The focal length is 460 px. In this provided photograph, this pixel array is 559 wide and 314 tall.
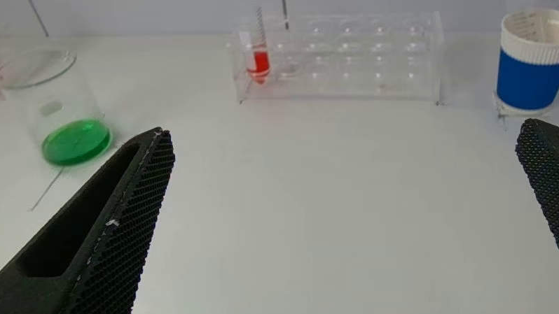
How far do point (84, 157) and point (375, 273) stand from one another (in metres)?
0.331

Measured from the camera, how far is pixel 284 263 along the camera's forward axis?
1.225 feet

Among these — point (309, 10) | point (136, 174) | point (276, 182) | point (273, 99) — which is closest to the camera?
point (136, 174)

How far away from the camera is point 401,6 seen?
2.018 ft

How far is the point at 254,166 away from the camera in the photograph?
464mm

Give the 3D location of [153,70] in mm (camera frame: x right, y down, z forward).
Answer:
(-170, -118, 634)

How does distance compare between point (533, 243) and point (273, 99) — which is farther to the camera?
point (273, 99)

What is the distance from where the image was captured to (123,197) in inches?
3.93

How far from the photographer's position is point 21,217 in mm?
453

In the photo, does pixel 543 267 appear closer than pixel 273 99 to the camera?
Yes

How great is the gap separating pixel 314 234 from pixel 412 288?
0.093 metres

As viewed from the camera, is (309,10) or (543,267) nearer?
(543,267)

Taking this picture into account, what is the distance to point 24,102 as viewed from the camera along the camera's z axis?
440 mm

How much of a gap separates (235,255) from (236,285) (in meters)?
0.029

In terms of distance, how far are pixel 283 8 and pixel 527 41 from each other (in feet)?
1.137

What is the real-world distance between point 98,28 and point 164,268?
1.637ft

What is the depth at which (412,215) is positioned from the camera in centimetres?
39.2

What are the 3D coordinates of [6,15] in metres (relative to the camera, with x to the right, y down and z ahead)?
(-0.434, -0.226, 0.754)

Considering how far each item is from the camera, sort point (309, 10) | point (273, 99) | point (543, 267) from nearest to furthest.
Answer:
1. point (543, 267)
2. point (273, 99)
3. point (309, 10)

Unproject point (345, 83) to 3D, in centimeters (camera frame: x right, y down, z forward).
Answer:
(7.6, -8.3, 51.3)

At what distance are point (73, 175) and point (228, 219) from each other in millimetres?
187

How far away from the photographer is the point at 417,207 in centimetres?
39.8

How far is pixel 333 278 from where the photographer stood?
1.171 feet
